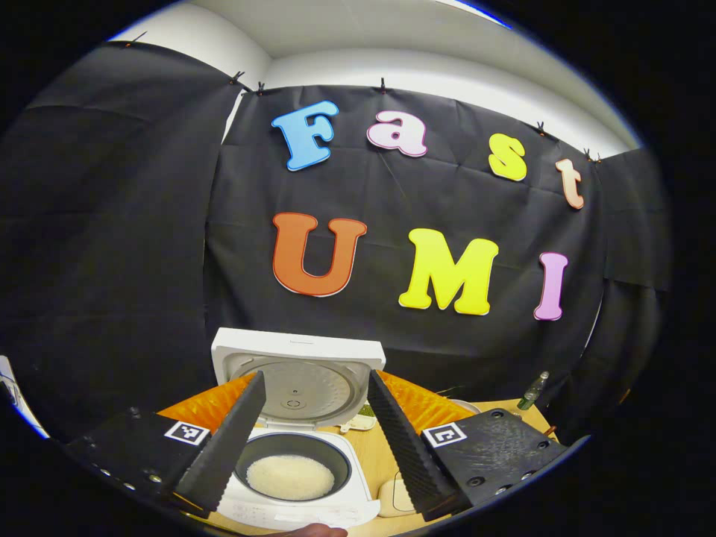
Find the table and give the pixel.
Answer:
(377, 455)

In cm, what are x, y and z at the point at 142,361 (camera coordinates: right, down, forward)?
(-69.8, 36.0, 48.4)

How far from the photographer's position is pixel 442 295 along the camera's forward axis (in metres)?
0.759

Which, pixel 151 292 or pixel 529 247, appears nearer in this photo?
pixel 151 292

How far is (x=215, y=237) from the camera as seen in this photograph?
0.739 metres

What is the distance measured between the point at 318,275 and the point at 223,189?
50.8 centimetres

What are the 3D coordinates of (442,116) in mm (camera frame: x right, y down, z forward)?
(358, -663, 706)

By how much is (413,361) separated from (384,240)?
1.572ft

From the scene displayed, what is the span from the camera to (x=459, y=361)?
2.459 ft

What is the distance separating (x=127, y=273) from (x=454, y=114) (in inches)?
51.76

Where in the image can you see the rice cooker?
[298,477]

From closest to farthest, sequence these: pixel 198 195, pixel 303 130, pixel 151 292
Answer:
pixel 151 292 < pixel 198 195 < pixel 303 130

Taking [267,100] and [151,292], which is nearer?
[151,292]

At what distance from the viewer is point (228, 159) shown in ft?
2.360

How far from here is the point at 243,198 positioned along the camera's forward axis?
0.749m

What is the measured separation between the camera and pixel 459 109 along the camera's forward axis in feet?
2.266

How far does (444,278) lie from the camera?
0.758 m

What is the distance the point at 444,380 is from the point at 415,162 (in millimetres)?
890

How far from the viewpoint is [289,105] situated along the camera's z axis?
0.721 meters

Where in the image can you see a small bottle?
(533, 390)
